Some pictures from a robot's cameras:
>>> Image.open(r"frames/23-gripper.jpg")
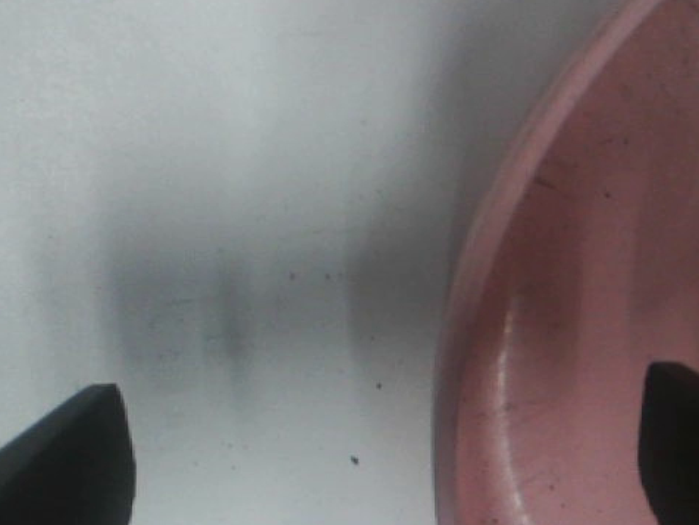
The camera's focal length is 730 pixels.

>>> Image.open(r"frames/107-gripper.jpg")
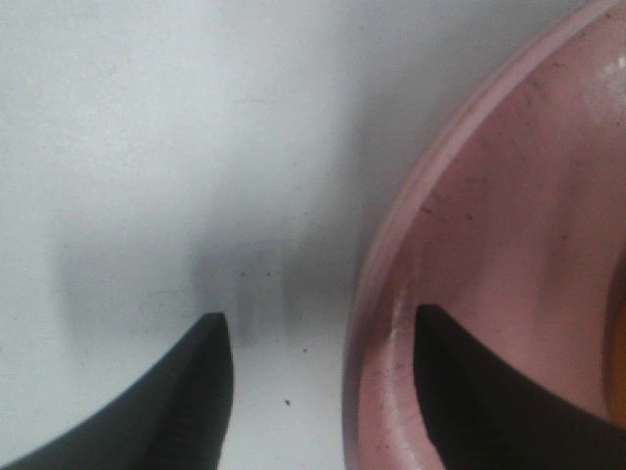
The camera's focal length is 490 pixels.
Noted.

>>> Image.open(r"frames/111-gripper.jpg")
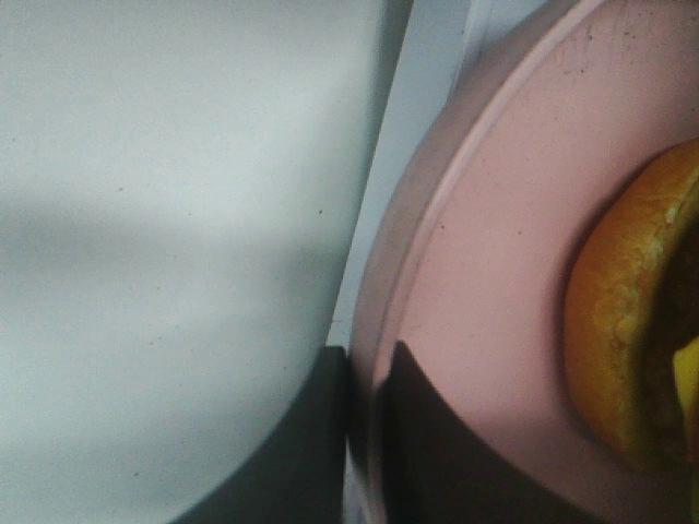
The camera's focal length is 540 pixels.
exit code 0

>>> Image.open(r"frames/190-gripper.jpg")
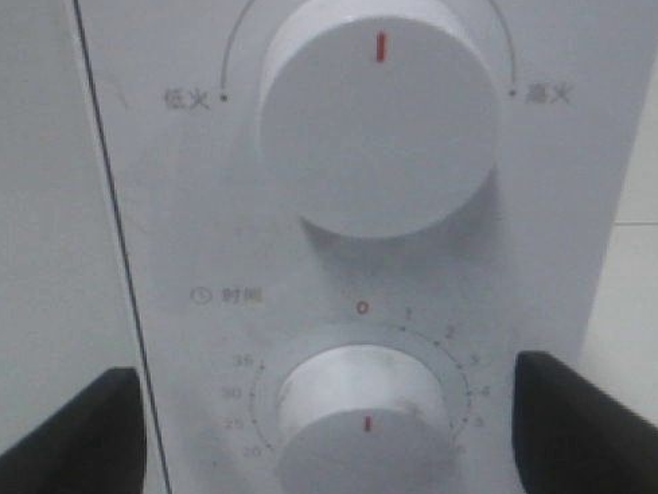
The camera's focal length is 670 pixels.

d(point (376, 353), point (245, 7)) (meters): 0.074
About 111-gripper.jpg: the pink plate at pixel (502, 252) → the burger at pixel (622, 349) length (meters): 0.036
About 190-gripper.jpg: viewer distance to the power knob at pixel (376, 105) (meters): 0.097
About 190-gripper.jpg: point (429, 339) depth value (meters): 0.143
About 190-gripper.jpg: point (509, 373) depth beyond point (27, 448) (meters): 0.061
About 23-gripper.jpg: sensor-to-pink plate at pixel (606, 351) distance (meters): 0.146
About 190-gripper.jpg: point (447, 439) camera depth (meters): 0.138
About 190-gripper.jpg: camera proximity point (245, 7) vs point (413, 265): point (245, 7)
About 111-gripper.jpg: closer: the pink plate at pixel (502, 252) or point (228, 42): pink plate at pixel (502, 252)
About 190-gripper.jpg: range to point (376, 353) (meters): 0.142
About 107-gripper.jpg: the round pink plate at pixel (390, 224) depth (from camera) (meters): 0.134
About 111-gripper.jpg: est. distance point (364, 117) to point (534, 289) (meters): 0.101
